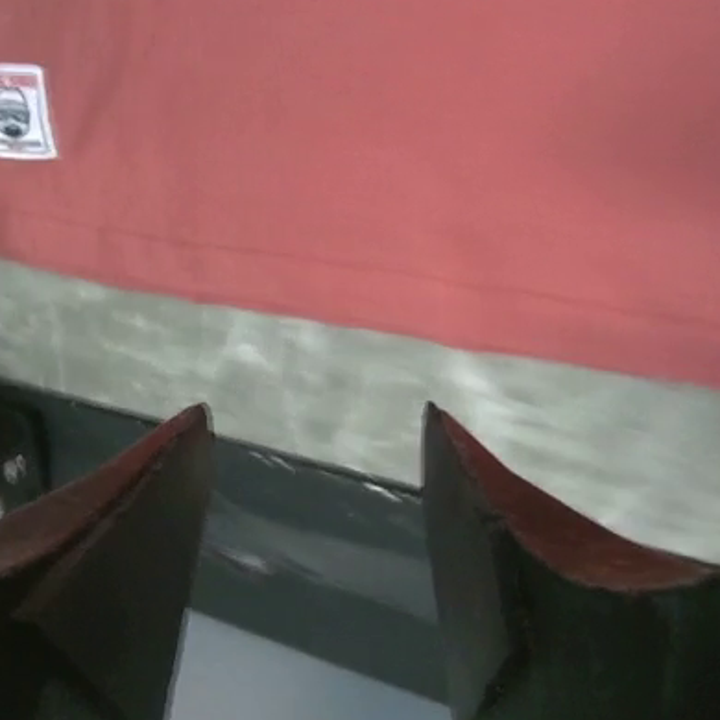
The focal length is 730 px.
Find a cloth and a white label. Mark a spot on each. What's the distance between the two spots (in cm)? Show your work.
Cloth: at (597, 133), depth ≈ 23.2 cm
White label: at (15, 109), depth ≈ 34.3 cm
Offset across the image ≈ 24.1 cm
Depth offset = 34.3 − 23.2 = 11.1 cm
Straight-line distance = √(offset across the image² + depth offset²) = √(24.1² + 11.1²) = 26.5 cm
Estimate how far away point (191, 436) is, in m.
0.129
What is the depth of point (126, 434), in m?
0.392
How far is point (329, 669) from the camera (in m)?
0.390
